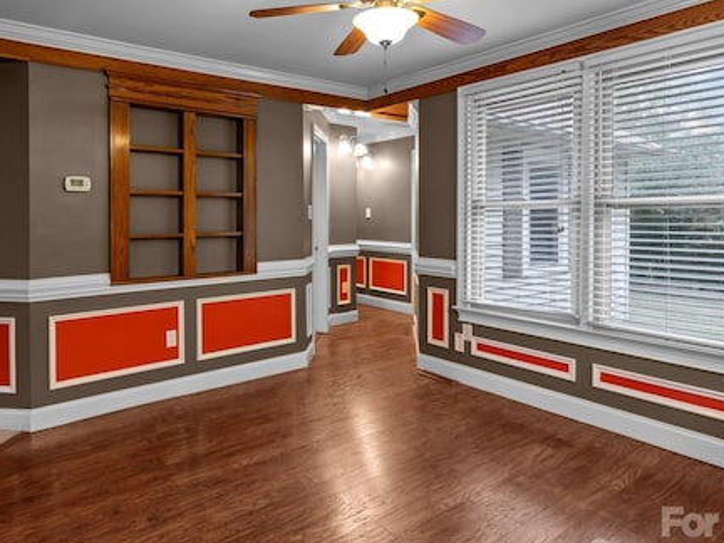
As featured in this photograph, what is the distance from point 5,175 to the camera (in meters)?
3.15

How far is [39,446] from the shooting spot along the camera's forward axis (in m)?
3.04

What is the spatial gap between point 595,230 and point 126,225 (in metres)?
3.06

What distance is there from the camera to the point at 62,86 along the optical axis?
328cm

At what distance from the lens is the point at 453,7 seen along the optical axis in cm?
313

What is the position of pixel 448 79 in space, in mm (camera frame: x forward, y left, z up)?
(4326, -661, 1501)

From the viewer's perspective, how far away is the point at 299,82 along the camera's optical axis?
4.48 m

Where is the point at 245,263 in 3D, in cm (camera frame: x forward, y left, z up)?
(431, 94, 6)

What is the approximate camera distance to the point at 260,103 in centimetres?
433

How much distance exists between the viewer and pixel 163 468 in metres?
2.84

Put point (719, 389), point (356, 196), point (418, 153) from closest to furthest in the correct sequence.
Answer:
point (719, 389), point (418, 153), point (356, 196)

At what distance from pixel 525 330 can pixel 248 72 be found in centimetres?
281

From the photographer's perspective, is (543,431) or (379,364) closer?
(543,431)

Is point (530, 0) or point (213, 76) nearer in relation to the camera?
point (530, 0)

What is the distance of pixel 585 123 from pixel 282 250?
2420 millimetres

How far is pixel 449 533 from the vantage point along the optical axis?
7.90 ft

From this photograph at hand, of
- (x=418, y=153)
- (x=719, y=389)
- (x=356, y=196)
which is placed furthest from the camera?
(x=356, y=196)

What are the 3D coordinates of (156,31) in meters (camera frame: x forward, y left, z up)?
(3.27, 1.29, 1.52)

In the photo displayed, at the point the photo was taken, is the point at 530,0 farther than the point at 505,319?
No

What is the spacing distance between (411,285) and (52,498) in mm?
5233

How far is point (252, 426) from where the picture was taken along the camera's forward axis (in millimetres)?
3442

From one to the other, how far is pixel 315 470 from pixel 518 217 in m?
2.29

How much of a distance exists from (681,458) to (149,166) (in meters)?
3.74
